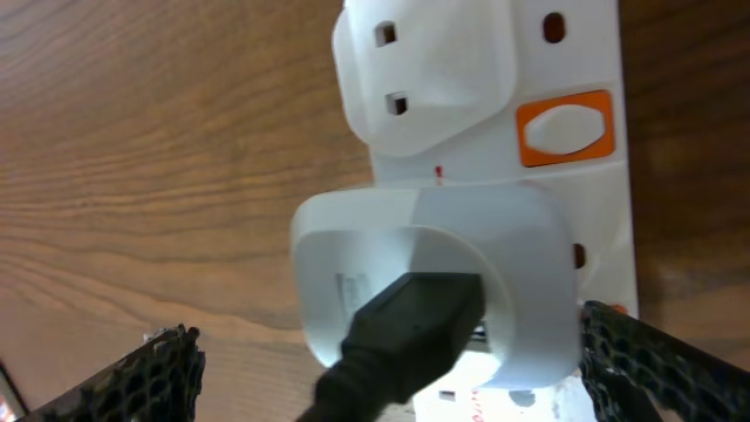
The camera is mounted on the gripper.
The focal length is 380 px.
Prompt: Work out how far the gripper fingertips are from the white adapter at pixel (481, 80).
Response: ~71mm

